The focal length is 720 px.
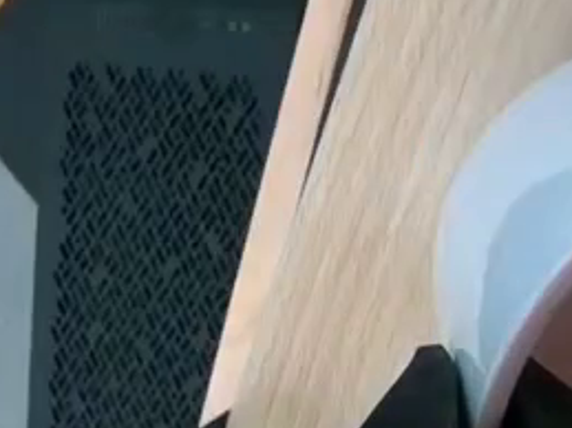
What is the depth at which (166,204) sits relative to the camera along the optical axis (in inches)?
27.04

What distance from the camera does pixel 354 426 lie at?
0.652ft

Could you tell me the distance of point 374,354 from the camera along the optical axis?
0.197 meters

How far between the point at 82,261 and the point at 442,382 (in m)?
0.666

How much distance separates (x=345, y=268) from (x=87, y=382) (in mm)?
575

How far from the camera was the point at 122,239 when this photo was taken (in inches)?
27.69

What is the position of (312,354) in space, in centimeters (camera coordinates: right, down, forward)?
(0.8, 4.0, 20.3)

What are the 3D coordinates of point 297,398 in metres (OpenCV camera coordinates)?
(0.004, 0.053, 0.205)

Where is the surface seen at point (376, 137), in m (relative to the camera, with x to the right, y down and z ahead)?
(0.025, -0.021, 0.198)

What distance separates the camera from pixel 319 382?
0.202m

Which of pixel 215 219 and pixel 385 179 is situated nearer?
pixel 385 179

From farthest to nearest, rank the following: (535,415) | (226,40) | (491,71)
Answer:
1. (226,40)
2. (491,71)
3. (535,415)

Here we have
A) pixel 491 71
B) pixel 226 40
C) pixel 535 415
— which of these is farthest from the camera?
pixel 226 40

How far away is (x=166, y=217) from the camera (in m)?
0.687

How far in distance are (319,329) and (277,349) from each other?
14mm

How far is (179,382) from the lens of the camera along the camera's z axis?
2.233ft

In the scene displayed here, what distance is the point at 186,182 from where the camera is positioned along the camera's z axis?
2.228ft

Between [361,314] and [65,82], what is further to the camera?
[65,82]

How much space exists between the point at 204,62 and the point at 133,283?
8.43 inches

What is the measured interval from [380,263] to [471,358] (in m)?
0.109

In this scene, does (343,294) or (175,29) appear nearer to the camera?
(343,294)

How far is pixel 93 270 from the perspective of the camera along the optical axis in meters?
0.715

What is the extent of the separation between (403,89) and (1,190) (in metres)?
1.225
